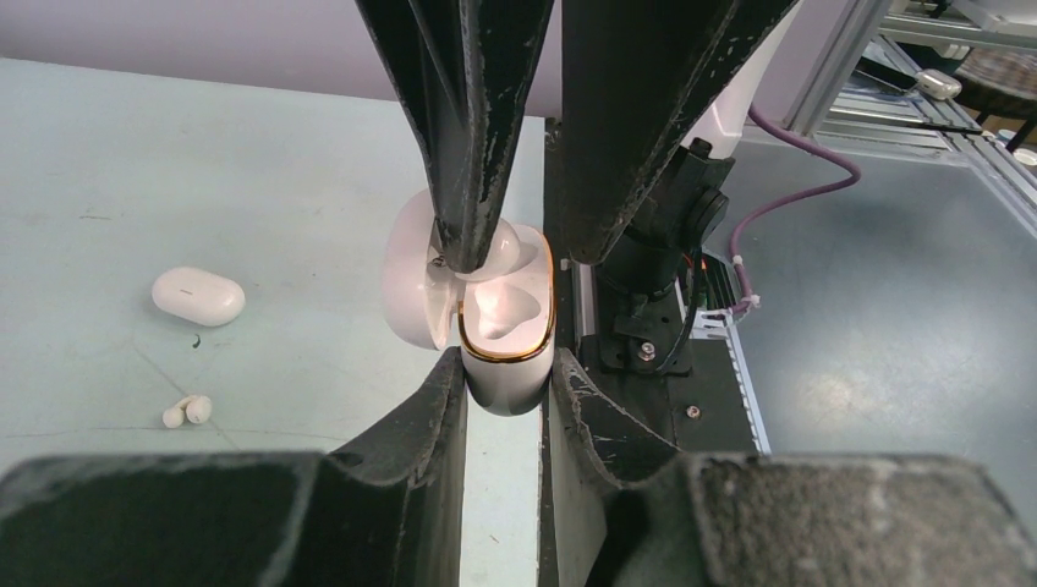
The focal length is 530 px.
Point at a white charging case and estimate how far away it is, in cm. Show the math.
Position in the image: (501, 306)
Edges: (383, 275), (553, 334)
Apparent size = √((553 − 383)² + (334 − 275)²) = 180 px
Actual size ≈ 4.0 cm
Depth = focal length × actual size / apparent size = 530 × 4.0 / 180 = 11.8 cm
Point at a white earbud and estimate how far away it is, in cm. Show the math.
Position in the image: (196, 404)
Edges: (163, 414), (210, 407)
Apparent size = √((210 − 163)² + (414 − 407)²) = 48 px
Actual size ≈ 2.9 cm
Depth = focal length × actual size / apparent size = 530 × 2.9 / 48 = 32.0 cm
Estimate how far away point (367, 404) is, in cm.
36.0
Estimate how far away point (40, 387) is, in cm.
34.4
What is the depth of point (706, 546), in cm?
3.7
